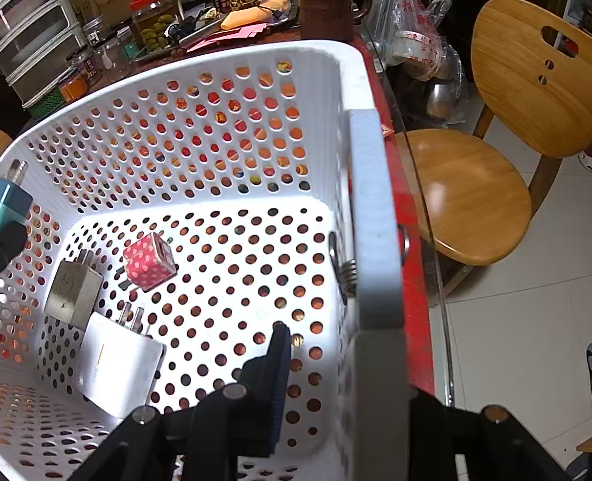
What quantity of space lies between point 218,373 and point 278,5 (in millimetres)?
605

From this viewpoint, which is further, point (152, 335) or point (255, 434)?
point (152, 335)

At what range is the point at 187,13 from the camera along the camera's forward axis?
453 millimetres

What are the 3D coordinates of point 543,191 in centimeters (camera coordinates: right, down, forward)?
(67.3, -14.6, 60.8)

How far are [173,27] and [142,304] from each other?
1.785ft

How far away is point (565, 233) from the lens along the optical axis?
3.095 ft

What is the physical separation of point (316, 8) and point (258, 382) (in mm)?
482

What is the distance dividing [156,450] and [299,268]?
0.154m

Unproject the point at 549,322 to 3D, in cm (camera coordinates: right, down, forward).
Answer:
(93.4, 29.2, 78.3)

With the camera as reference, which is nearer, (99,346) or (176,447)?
(176,447)

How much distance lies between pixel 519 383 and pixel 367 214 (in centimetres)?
107.1

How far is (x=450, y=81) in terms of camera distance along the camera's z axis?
682mm

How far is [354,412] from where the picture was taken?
5.6 cm

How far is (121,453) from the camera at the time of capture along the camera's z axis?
0.052 m

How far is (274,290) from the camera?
193 millimetres

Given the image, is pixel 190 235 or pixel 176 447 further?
pixel 190 235

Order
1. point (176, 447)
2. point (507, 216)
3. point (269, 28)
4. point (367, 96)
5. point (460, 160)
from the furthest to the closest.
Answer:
point (460, 160)
point (507, 216)
point (269, 28)
point (367, 96)
point (176, 447)

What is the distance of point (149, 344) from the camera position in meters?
0.171

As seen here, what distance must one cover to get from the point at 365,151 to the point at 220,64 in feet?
0.378

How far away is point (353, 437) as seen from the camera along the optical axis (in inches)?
2.12

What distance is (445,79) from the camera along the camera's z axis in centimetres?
68.1

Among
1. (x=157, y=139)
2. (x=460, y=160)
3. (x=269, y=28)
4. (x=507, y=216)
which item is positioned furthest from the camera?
(x=460, y=160)

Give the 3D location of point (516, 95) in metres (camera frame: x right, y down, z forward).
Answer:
(0.536, -0.374, 0.531)
